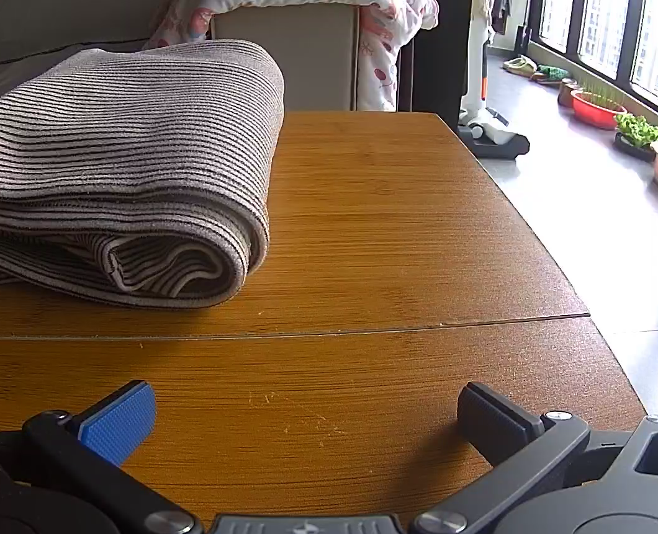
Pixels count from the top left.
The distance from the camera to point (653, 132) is 70.3 inches.
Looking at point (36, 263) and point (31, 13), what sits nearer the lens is point (36, 263).
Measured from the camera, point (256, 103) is 9.0 inches away.
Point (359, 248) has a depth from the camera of 9.2 inches.
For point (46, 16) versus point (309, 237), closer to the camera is point (309, 237).
